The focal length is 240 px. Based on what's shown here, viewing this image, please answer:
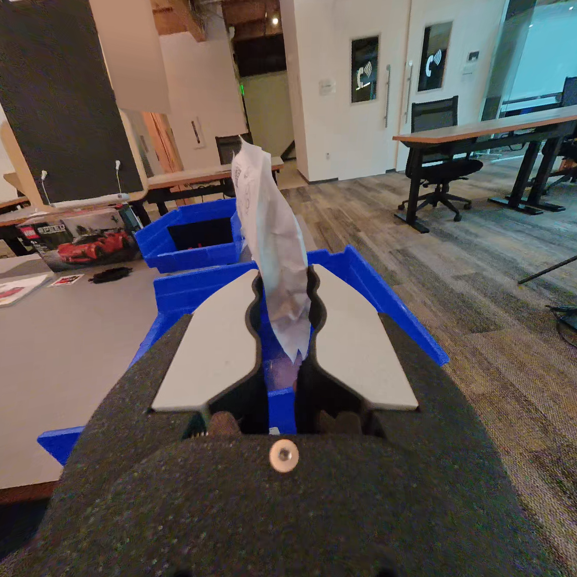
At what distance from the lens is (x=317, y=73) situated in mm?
3832

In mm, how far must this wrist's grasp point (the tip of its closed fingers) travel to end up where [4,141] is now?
978

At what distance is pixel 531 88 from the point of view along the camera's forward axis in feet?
12.170

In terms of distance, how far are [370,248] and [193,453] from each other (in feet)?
7.246

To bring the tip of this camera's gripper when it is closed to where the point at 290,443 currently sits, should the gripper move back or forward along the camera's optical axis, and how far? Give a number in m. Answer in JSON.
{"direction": "back", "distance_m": 0.092}

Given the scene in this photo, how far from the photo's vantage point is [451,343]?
1.151 meters

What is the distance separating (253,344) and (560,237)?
271.4 centimetres

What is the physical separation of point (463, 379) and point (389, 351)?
120.1 centimetres

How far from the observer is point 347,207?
10.447ft

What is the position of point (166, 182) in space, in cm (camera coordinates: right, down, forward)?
(-88.3, -76.8, 175.4)

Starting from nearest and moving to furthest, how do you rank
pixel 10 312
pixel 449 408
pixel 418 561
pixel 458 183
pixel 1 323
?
pixel 418 561 < pixel 449 408 < pixel 1 323 < pixel 10 312 < pixel 458 183

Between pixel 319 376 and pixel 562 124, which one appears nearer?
pixel 319 376

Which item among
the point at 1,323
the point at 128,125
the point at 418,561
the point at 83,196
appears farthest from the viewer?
the point at 83,196

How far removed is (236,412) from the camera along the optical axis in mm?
71

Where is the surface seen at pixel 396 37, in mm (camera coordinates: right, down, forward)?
(1628, -3791, 3659)

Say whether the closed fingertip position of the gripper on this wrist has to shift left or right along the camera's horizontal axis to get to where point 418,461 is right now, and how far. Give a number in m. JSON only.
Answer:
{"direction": "right", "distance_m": 0.027}

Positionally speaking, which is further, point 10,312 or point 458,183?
point 458,183

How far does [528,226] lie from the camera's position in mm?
2024

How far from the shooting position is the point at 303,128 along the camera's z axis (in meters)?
4.307

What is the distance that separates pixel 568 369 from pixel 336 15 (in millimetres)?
4976

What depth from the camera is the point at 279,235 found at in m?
0.119

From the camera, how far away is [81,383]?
0.328 metres

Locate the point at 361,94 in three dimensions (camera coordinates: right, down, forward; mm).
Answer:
(1213, -3208, 3997)

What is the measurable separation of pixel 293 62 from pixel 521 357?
17.128 feet

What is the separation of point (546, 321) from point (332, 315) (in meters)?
1.662

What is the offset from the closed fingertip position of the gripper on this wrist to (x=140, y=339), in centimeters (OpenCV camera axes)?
(-23.8, 9.2, 24.7)
